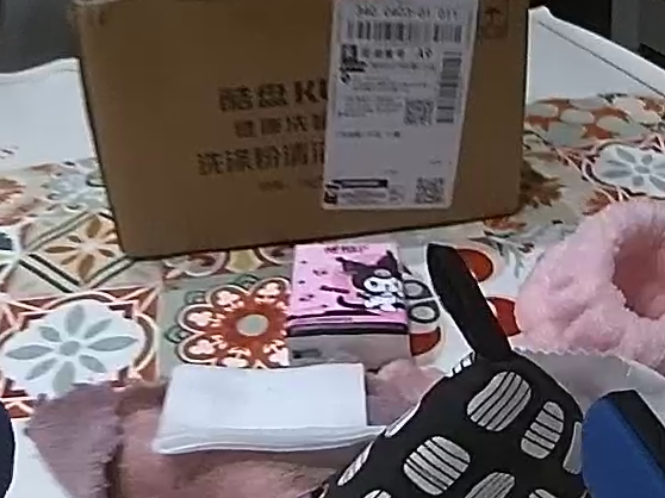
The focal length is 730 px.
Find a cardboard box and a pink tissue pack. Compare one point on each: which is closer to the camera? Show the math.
Cardboard box: pixel (222, 106), depth ≈ 36.3 cm
Pink tissue pack: pixel (348, 288), depth ≈ 31.7 cm
Compare the depths: 31.7 < 36.3
Closer: pink tissue pack
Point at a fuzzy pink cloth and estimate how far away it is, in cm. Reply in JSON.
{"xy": [639, 267], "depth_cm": 25.4}
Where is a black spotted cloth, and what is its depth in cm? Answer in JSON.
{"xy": [473, 483], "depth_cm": 19.0}
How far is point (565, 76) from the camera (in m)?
0.625
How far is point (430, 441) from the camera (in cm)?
18.5
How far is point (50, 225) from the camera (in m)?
0.452
